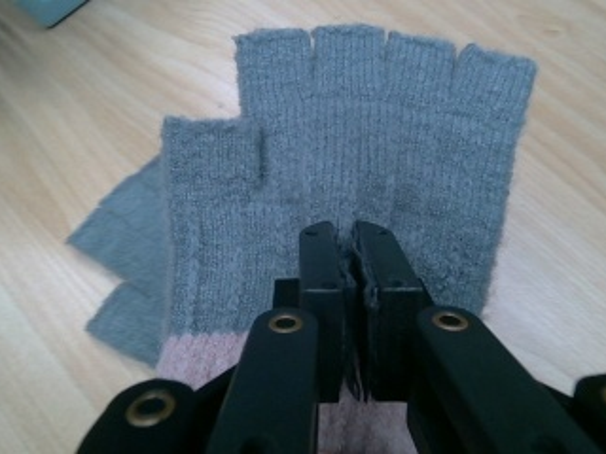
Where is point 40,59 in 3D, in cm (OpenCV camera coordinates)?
(-16.8, -10.7, 26.3)

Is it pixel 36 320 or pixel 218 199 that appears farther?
pixel 36 320

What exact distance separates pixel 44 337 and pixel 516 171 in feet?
0.856

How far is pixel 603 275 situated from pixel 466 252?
119 mm

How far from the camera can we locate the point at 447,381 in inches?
2.25

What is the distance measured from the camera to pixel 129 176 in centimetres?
22.4

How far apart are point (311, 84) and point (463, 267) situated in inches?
3.14

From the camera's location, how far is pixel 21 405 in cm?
19.2

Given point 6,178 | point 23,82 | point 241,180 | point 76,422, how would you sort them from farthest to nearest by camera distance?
point 23,82 > point 6,178 > point 76,422 > point 241,180

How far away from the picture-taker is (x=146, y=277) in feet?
0.669

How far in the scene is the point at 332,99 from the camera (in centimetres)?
13.3

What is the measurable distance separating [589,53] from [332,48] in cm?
21.3

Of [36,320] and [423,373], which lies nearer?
[423,373]

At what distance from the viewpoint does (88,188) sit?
0.230m

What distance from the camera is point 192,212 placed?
0.150 m

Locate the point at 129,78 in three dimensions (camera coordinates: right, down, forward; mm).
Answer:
(-107, -92, 255)

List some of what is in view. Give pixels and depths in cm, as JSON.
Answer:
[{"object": "grey fingerless glove", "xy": [353, 161], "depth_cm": 13.3}]

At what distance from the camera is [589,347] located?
194 mm
